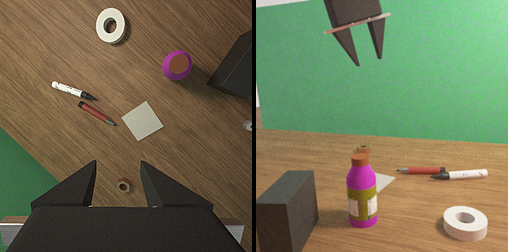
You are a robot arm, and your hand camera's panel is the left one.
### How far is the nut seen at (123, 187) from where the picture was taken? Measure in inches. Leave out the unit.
19.4

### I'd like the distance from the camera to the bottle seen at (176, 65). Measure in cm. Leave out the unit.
26.6

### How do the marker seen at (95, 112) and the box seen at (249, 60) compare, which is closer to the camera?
box

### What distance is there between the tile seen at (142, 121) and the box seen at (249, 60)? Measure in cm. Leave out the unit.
23.9

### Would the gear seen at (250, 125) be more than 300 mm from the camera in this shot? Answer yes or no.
yes

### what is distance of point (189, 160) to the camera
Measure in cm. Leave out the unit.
43.5

